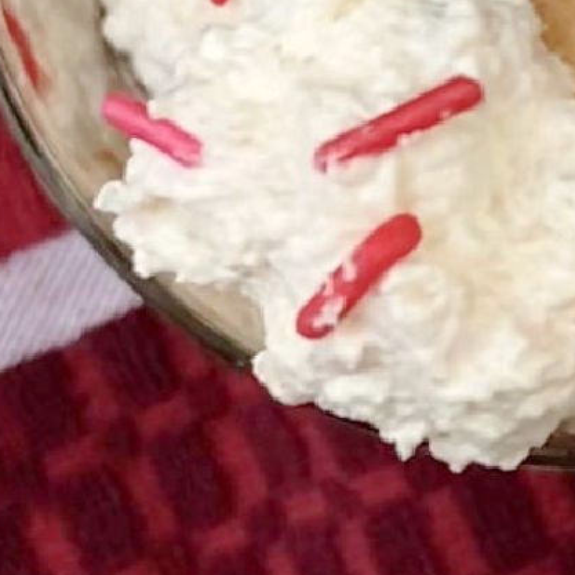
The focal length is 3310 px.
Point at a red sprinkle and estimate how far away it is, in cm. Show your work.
Position in the image: (399, 123)
Edges: (313, 162), (480, 88)
Span in the image = √((480 − 313)² + (162 − 88)²) = 183 px
Physical span ≈ 1.2 cm
Distance = focal length × physical span / span in the image = 3310 × 1.2 / 183 = 21.7 cm
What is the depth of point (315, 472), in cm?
28.8
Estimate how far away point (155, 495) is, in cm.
28.7
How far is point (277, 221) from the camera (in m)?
0.225
